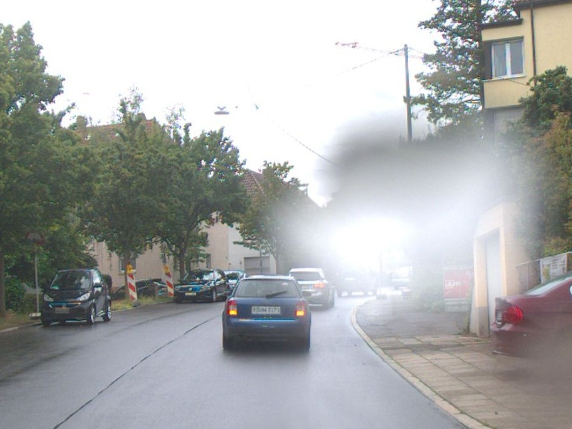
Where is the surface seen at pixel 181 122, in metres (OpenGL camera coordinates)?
(-5.80, 4.85, -56.89)

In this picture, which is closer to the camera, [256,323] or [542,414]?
[542,414]

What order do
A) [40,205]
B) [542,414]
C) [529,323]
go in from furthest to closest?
[40,205], [529,323], [542,414]

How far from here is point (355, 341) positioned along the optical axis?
21674 millimetres

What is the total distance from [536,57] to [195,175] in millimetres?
16962

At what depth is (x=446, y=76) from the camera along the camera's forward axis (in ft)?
194

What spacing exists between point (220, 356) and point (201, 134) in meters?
38.7

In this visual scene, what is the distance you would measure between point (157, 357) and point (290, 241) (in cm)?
5009

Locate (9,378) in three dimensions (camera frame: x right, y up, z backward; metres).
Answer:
(-4.08, -2.29, -14.90)

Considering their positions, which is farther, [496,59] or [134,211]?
[496,59]

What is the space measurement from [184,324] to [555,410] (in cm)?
1718

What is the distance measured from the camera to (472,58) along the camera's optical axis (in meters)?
59.2

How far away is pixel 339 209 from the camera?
78.2m

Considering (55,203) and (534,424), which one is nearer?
(534,424)

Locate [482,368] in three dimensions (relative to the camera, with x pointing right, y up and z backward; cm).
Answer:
(293, -218, -1503)

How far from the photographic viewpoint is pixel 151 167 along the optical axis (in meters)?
44.1

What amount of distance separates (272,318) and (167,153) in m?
34.0

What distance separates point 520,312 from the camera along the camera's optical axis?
1356 centimetres

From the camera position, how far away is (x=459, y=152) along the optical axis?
3494 centimetres

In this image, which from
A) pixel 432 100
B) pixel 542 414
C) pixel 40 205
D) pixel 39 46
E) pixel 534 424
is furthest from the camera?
pixel 432 100

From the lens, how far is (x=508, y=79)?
4690 centimetres

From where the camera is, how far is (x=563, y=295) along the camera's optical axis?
13523 mm

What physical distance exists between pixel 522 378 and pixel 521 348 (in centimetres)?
38
